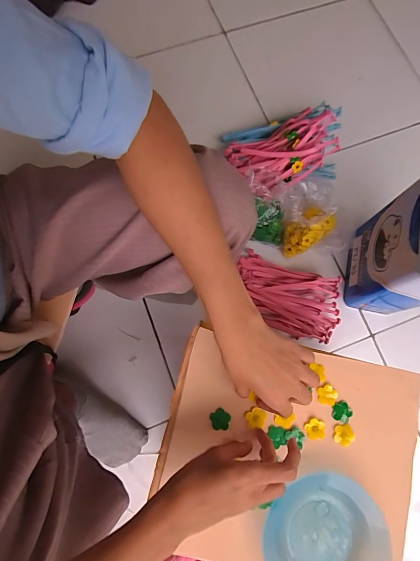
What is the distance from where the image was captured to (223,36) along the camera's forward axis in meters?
0.781

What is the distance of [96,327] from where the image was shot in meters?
0.638

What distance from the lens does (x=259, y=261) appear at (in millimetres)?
657

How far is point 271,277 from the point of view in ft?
2.117

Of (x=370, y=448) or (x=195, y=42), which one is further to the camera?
(x=195, y=42)

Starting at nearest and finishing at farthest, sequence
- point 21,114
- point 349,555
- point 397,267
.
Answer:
point 21,114, point 349,555, point 397,267

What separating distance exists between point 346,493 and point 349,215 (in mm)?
536

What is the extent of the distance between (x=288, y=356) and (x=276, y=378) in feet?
0.081

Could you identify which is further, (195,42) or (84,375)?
(195,42)

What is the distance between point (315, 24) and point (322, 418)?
95.2cm

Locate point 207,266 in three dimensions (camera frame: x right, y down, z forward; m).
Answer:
(-0.002, -0.012, 0.288)

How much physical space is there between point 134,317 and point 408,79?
0.894 meters

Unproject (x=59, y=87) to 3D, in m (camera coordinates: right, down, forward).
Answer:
(-0.094, -0.120, 0.206)

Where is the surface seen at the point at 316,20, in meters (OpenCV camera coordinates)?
(0.274, -0.667, 0.847)

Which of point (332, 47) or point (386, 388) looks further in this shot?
point (332, 47)

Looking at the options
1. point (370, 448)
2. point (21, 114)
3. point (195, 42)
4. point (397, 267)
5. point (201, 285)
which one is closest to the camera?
point (21, 114)

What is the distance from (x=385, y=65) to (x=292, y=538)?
102.2 cm

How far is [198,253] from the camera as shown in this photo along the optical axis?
0.937 ft

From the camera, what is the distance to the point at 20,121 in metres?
0.206

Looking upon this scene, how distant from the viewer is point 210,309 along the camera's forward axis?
0.294m

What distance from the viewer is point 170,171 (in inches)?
10.52

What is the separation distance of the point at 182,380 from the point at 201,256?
0.176 metres

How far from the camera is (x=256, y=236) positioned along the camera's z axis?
0.657 m
